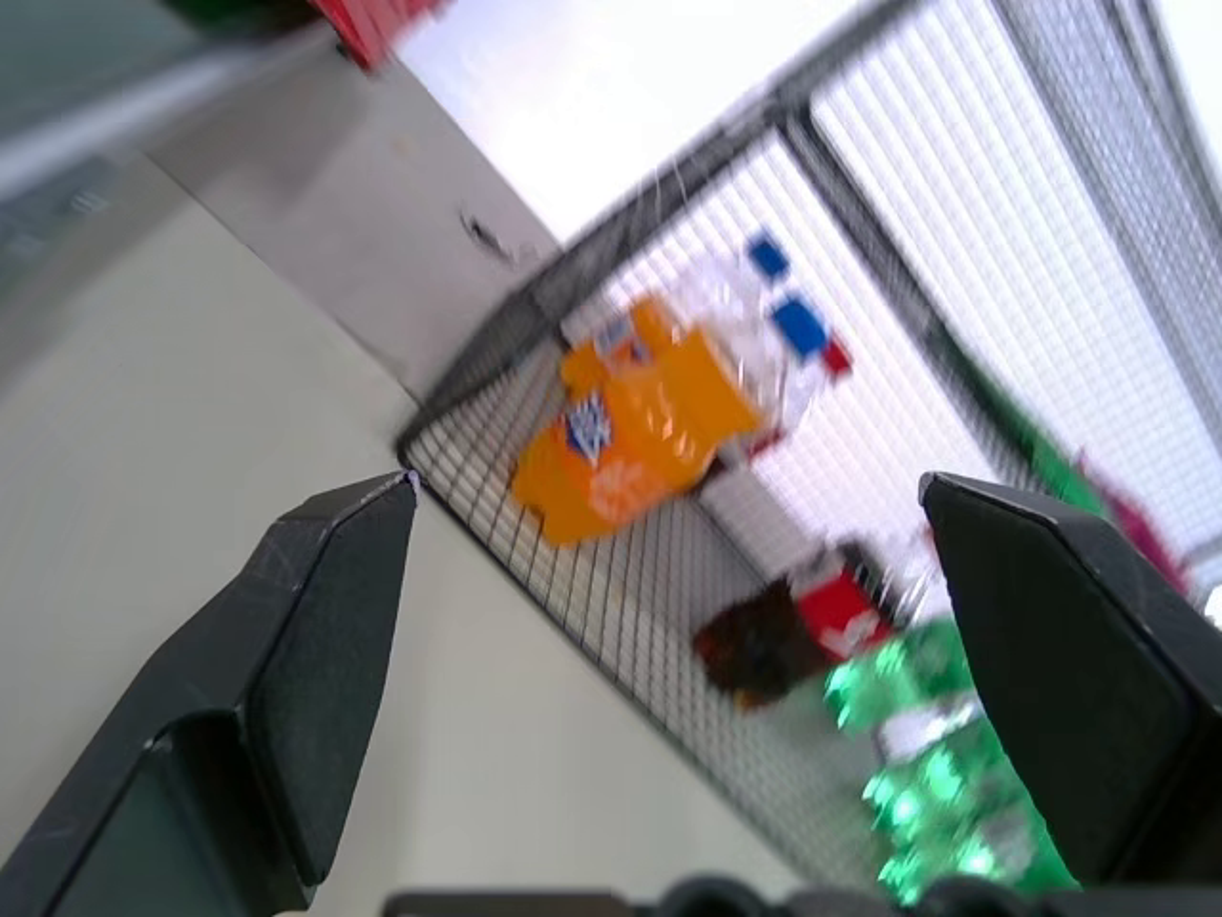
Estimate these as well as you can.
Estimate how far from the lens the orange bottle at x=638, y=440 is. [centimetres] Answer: Depth: 33.8 cm.
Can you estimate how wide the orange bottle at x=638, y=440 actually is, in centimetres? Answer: My estimate is 6.1 cm.
